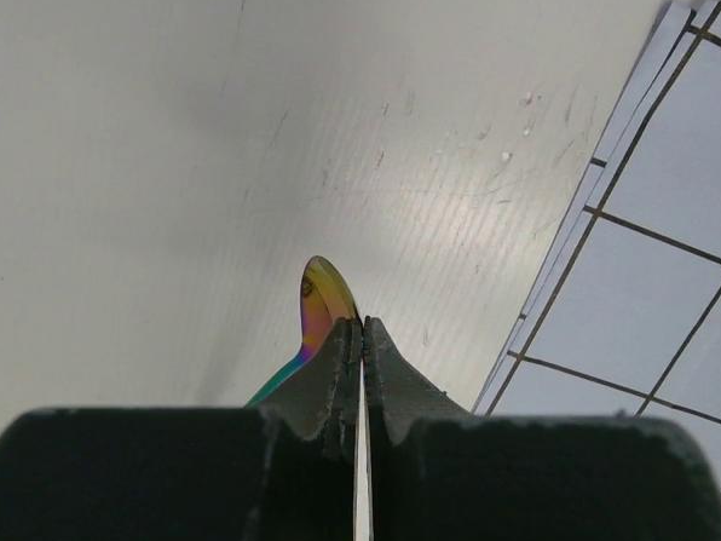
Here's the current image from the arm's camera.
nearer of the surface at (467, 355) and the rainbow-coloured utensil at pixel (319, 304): the rainbow-coloured utensil at pixel (319, 304)
